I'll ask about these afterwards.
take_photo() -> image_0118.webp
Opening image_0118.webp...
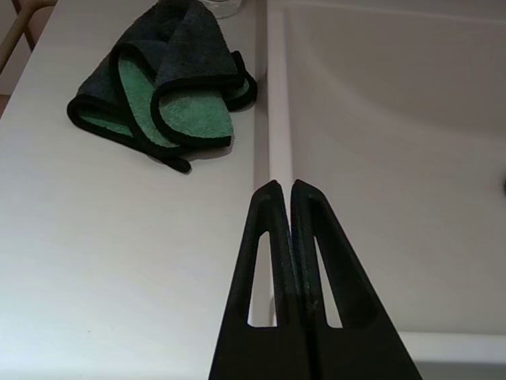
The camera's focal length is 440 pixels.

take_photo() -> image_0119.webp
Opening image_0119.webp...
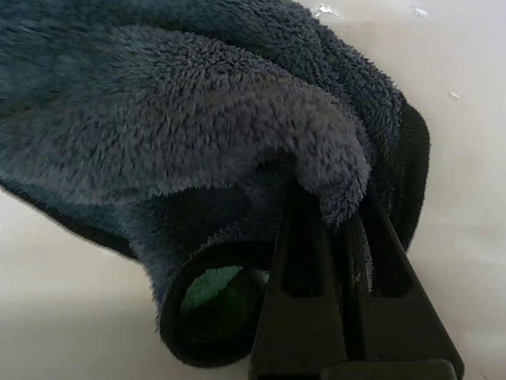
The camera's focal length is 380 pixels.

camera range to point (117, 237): 0.155 m
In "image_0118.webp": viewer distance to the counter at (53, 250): 0.297 m
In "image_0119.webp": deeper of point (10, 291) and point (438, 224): Point (10, 291)
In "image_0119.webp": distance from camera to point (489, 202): 0.128 m
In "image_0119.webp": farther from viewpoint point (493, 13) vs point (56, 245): Point (56, 245)
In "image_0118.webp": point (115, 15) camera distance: 0.470 m
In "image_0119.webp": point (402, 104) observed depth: 0.124 m
